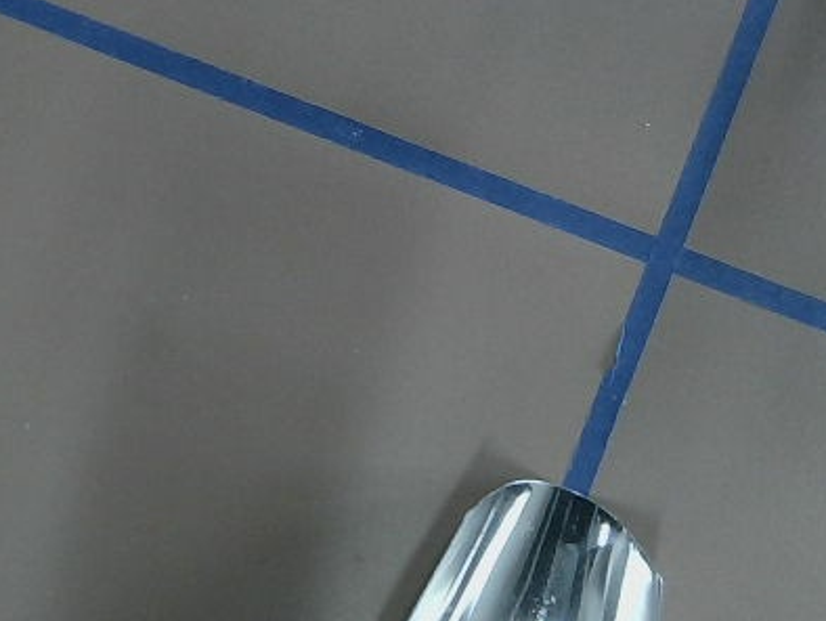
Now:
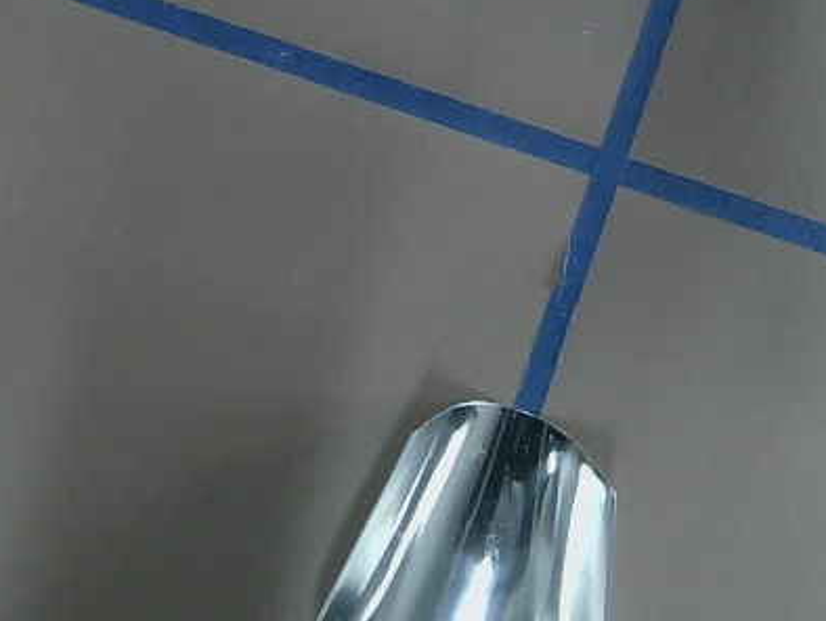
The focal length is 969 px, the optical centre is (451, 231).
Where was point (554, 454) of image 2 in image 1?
[604, 533]
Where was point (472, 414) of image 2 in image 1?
[526, 491]
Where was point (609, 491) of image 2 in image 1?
[655, 576]
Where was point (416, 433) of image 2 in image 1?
[474, 508]
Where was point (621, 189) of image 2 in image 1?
[676, 278]
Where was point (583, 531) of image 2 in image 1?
[630, 614]
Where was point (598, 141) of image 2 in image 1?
[655, 230]
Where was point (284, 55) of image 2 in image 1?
[354, 134]
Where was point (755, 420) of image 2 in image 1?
[799, 509]
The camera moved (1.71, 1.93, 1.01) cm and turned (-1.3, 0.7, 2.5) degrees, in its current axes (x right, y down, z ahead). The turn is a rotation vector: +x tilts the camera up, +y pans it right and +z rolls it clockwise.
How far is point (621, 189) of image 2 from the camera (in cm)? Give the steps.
Match in image 1: (676, 278)
Lens distortion: small
With the camera's turn undone = (676, 278) rotated by (1.3, -0.7, -2.5) degrees = (665, 246)
Shift in y = 246 − 189 = 57 px
Pixels from centre = 246 − 231 = 15 px
Depth = (focal length × move down − pixels from centre × move ahead) ÷ shift = (969 × 1.93 − 15 × 1.01) ÷ 57 = (1870.17 − 15.15) ÷ 57 = 1855.02 ÷ 57 = 32.5 cm
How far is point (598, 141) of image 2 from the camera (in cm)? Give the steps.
Match in image 1: (655, 230)
Lens distortion: small
With the camera's turn undone = (655, 230) rotated by (1.3, -0.7, -2.5) degrees = (642, 199)
Shift in y = 199 − 141 = 58 px
Pixels from centre = 199 − 231 = -32 px
Depth = (focal length × move down − pixels from centre × move ahead) ÷ shift = (969 × 1.93 − (-32) × 1.01) ÷ 58 = (1870.17 − (-32.32)) ÷ 58 = 1902.49 ÷ 58 = 32.8 cm
